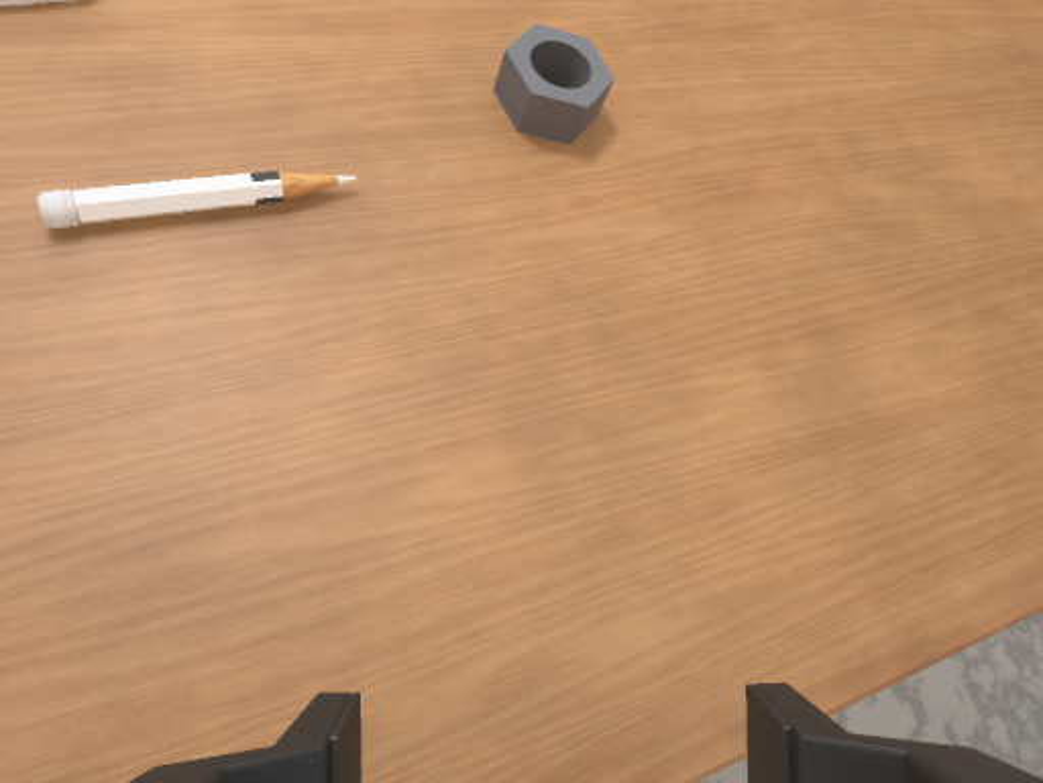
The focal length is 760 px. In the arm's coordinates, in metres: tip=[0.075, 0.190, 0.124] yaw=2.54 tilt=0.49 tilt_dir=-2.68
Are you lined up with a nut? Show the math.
Nut: at (561, 68)
Where the gripper would land: (503, 745)
Error right in the picture ≈ 0.023 m
Error up in the picture ≈ 0.249 m
Picture right, in the arm's axes = (cos(yaw), sin(yaw)) = (cos(2.54), sin(2.54)) = (-0.824, 0.566)
Picture up, in the arm's axes = (-sin(yaw), cos(yaw)) = (-0.566, -0.824)
Move = error right × picture right + error up × picture up = 0.023 × (-0.824, 0.566) + 0.249 × (-0.566, -0.824) = (-0.160, -0.192) m
Goal = tip + move = (0.075, 0.190) + (-0.160, -0.192) = (-0.085, -0.002) m
Distance to move = √((-0.160)² + (-0.192)²) = 0.250 m
Lined up (within 0.02 m)? 0.250 ≥ 0.02, so no
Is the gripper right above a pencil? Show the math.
Pencil: at (178, 196)
Where the gripper would land: (503, 745)
Error right in the picture ≈ -0.106 m
Error up in the picture ≈ 0.156 m
Picture right, in the arm's axes = (cos(yaw), sin(yaw)) = (cos(2.54), sin(2.54)) = (-0.824, 0.566)
Picture up, in the arm's axes = (-sin(yaw), cos(yaw)) = (-0.566, -0.824)
Move = error right × picture right + error up × picture up = -0.106 × (-0.824, 0.566) + 0.156 × (-0.566, -0.824) = (-0.001, -0.189) m
Goal = tip + move = (0.075, 0.190) + (-0.001, -0.189) = (0.074, 0.001) m
Distance to move = √((-0.001)² + (-0.189)²) = 0.189 m
Lined up (within 0.02 m)? 0.189 ≥ 0.02, so no
